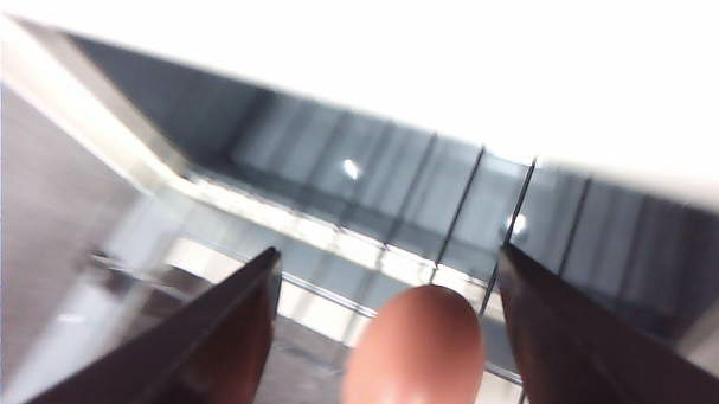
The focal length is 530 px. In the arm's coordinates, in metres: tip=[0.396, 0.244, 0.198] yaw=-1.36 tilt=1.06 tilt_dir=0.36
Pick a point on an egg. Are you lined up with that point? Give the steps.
Egg: pixel (417, 358)
Going straight down, the gripper lands at: (408, 290)
Gap right in the picture ≈ 0.003 m
Gap up in the picture ≈ -0.018 m
Picture right, in the arm's axes = (cos(yaw), sin(yaw)) = (cos(-1.36), sin(-1.36)) = (0.209, -0.978)
Picture up, in the arm's axes = (-sin(yaw), cos(yaw)) = (0.978, 0.209)
Move = gap right * picture right + gap up * picture up = 0.003 * (0.209, -0.978) + (-0.018) * (0.978, 0.209) = (-0.017, -0.007) m
Target = tip + move = (0.396, 0.244) + (-0.017, -0.007) = (0.379, 0.237) m
Length of the move = sqrt((-0.017)^2 + (-0.007)^2) = 0.018 m
Lined up (within 0.02 m)? 0.018 < 0.02, so yes
